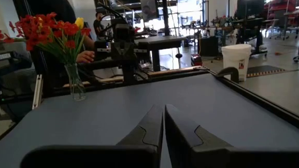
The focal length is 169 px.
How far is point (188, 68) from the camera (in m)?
0.85
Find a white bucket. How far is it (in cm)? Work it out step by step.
Pixel: (235, 55)
Endpoints: (223, 62), (248, 62)
Size in pixels = 248 − 223 = 25 px
True size ≈ 39.2 cm
Distance = focal length × true size / size in pixels = 169 × 39.2 / 25 = 265.0 cm
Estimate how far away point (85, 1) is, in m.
5.27
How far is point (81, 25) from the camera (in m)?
0.60
